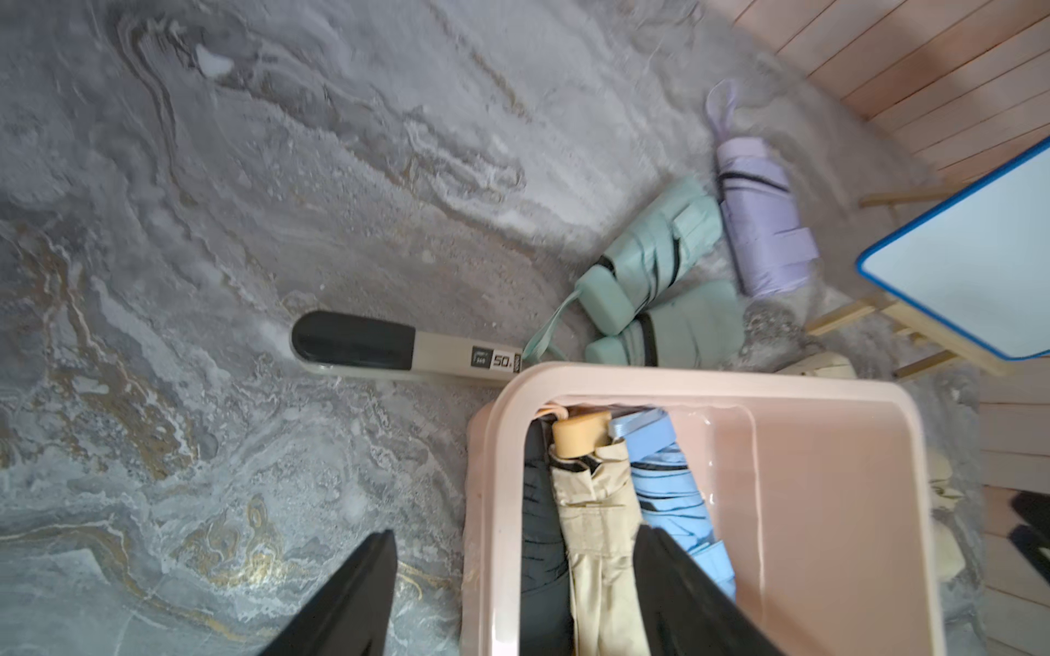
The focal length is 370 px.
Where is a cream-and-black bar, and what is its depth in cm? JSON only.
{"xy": [340, 345], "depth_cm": 20.1}
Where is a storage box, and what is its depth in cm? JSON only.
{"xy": [804, 452], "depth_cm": 29.2}
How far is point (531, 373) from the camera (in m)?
0.148
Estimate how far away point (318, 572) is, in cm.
23.4
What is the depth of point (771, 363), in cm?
40.1
